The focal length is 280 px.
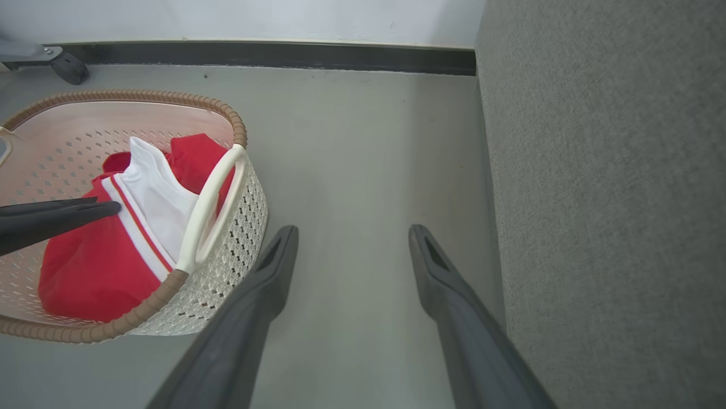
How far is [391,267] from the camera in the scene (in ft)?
1.07

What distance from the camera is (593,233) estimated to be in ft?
0.39

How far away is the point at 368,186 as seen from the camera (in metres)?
0.39

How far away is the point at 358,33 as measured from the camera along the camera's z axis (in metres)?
0.47

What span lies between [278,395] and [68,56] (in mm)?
747

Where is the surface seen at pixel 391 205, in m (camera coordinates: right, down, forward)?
(0.038, 0.002, 0.370)

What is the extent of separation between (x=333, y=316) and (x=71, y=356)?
31.0 centimetres

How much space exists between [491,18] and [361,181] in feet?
0.78

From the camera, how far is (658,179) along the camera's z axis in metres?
0.09

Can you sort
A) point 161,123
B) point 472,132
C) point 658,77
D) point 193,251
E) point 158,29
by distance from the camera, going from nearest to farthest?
point 658,77 < point 193,251 < point 161,123 < point 472,132 < point 158,29

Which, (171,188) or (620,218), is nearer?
(620,218)

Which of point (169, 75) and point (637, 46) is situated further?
point (169, 75)

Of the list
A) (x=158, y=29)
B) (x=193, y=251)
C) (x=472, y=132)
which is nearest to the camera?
(x=193, y=251)

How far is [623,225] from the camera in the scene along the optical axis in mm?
105

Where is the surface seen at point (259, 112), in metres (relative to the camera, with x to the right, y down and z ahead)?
(-0.171, -0.152, 0.478)

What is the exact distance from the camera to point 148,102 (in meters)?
0.29

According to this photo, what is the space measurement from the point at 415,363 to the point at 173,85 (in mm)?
619

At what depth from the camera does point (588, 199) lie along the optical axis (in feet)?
0.42

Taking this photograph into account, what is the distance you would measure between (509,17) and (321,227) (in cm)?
29.0

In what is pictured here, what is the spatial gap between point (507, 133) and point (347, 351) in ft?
0.84

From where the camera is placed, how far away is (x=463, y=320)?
2.71 inches

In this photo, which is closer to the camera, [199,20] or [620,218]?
[620,218]

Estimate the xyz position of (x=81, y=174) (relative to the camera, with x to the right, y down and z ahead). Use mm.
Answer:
(-359, -39, 350)
